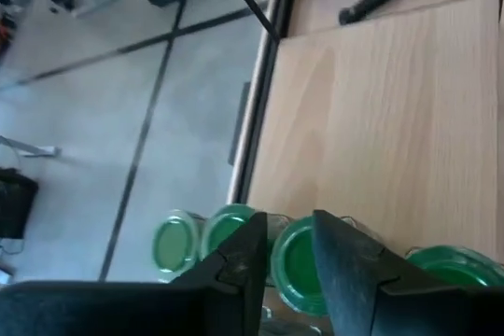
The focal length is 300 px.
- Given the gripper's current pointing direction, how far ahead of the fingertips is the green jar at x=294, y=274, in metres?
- Approx. 0.015 metres.
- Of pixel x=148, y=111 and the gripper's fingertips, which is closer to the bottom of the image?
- The gripper's fingertips are closer to the bottom edge than pixel x=148, y=111.
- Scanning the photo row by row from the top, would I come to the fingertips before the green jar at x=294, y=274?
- Yes.
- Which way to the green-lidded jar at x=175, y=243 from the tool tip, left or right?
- Left, I think.
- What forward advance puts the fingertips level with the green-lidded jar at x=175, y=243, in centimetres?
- The green-lidded jar at x=175, y=243 is 5.7 centimetres ahead.
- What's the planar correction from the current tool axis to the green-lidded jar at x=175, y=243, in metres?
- It's 0.063 metres to the left and 0.046 metres down in the gripper's frame.
